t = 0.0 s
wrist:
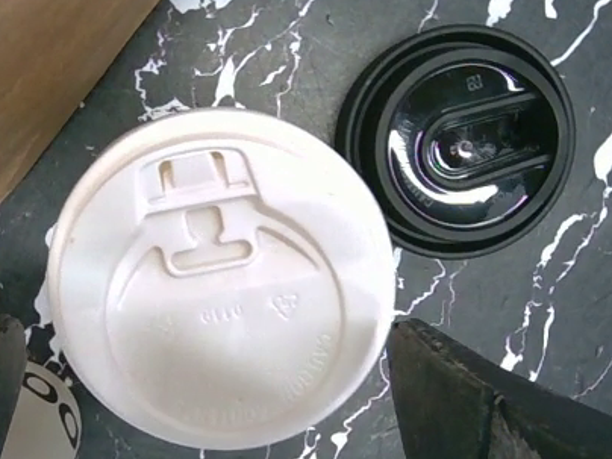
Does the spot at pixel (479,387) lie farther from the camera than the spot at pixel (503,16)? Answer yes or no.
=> no
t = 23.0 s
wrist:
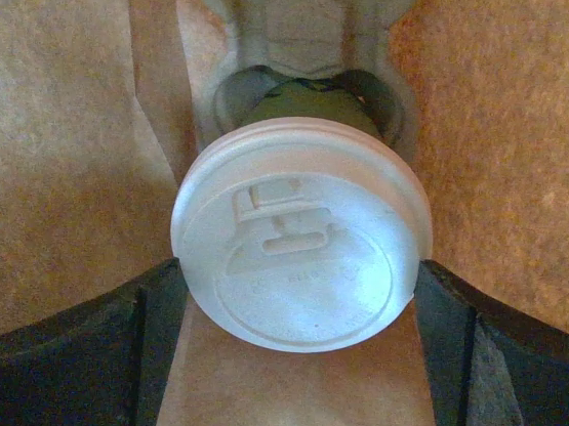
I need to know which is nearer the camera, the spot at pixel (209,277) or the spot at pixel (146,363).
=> spot at pixel (146,363)
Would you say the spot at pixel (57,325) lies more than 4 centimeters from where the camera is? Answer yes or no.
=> yes
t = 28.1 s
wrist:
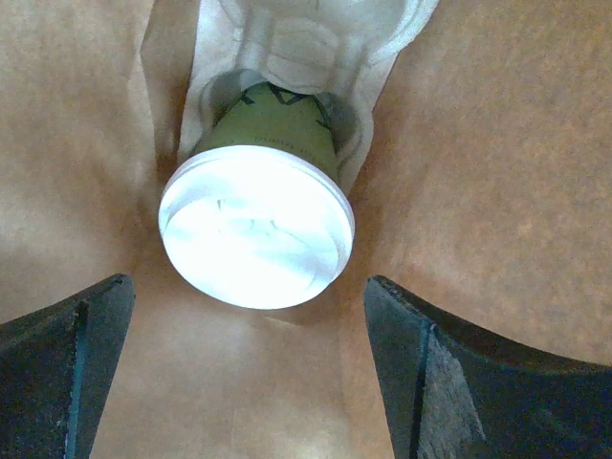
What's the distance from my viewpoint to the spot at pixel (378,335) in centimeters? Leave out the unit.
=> 13.3
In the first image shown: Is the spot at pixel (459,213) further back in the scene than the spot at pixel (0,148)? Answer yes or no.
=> yes
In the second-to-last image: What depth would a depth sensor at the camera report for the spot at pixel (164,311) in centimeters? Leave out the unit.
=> 12.5
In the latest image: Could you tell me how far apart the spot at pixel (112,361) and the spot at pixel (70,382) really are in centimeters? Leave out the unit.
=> 2.8
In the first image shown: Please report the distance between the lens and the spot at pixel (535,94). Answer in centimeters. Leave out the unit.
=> 24.5
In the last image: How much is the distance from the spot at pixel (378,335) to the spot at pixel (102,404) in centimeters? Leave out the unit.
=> 8.7
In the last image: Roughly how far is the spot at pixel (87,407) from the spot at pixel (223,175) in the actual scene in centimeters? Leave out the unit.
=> 10.5
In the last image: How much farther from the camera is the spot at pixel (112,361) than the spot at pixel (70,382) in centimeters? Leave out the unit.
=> 2.8
